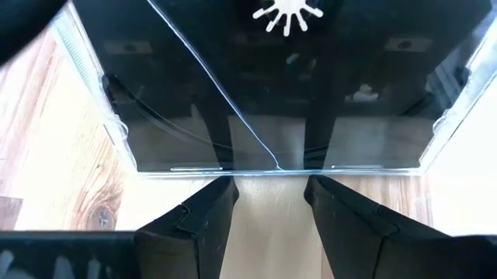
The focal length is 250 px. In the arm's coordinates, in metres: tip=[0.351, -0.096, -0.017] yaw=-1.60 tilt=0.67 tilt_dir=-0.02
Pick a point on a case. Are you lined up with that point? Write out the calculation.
Case: at (234, 99)
Going straight down, the gripper lands at: (273, 185)
Error right in the image ≈ -0.015 m
Error up in the image ≈ 0.020 m
Image right, in the arm's axes = (cos(yaw), sin(yaw)) = (cos(-1.60), sin(-1.60)) = (-0.029, -1.000)
Image up, in the arm's axes = (-sin(yaw), cos(yaw)) = (1.000, -0.029)
Move = error right * image right + error up * image up = -0.015 * (-0.029, -1.000) + 0.020 * (1.000, -0.029) = (0.020, 0.014) m
Target = tip + move = (0.351, -0.096) + (0.020, 0.014) = (0.371, -0.082) m
Distance to move = sqrt(0.020^2 + 0.014^2) = 0.024 m
Lined up (within 0.02 m)? 0.024 >= 0.02, so no
